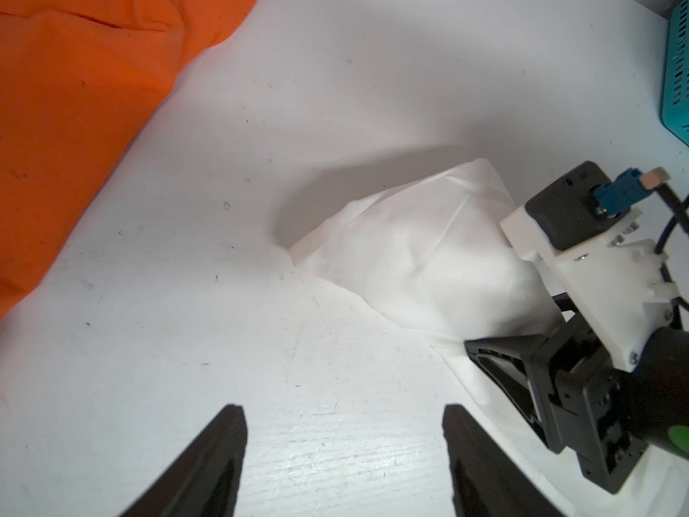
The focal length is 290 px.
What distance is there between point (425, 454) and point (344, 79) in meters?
0.297

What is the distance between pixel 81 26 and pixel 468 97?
303 mm

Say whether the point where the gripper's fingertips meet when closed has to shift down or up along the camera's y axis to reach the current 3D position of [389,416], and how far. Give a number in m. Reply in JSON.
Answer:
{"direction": "down", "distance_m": 0.066}

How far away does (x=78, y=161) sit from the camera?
174 millimetres

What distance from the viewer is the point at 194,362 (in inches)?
7.46

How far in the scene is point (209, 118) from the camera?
0.678 feet

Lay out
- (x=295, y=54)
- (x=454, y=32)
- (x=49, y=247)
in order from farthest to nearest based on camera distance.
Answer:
(x=454, y=32) → (x=295, y=54) → (x=49, y=247)

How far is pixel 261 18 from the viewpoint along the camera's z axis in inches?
8.87

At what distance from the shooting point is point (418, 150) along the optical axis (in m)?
0.259

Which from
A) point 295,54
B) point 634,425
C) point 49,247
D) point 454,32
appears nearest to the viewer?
point 634,425

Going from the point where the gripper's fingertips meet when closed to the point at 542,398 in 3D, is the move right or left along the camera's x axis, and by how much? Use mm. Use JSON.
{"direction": "right", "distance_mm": 109}

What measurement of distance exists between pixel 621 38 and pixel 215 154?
538 millimetres

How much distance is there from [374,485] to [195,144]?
265 millimetres

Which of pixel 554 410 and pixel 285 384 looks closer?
pixel 554 410

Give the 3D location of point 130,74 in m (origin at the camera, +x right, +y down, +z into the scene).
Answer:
(-0.135, -0.109, 0.182)

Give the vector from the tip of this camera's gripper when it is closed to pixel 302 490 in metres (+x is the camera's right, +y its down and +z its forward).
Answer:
(-0.031, 0.101, 0.107)

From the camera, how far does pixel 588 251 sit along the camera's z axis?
0.143m

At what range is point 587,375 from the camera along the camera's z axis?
14.5 centimetres

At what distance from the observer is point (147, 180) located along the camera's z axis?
191 millimetres

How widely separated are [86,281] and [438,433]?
270 mm

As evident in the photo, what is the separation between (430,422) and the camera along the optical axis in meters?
0.237

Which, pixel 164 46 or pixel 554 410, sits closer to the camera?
pixel 554 410

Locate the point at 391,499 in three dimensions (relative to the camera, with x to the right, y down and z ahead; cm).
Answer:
(3.6, 17.1, 22.1)

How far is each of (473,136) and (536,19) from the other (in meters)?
0.183

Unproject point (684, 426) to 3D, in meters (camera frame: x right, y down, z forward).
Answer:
(0.148, 0.068, 0.124)

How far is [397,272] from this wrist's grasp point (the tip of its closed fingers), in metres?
0.111

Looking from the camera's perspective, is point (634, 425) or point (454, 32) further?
point (454, 32)
